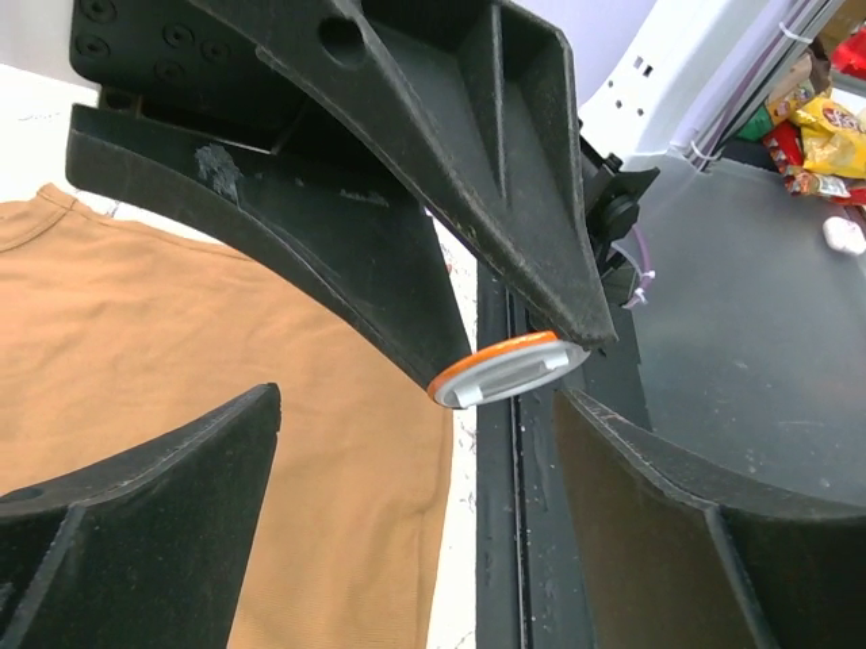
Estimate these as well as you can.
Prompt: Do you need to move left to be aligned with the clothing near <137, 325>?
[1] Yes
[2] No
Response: 1

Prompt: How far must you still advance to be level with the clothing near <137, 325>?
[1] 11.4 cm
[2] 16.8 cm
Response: 2

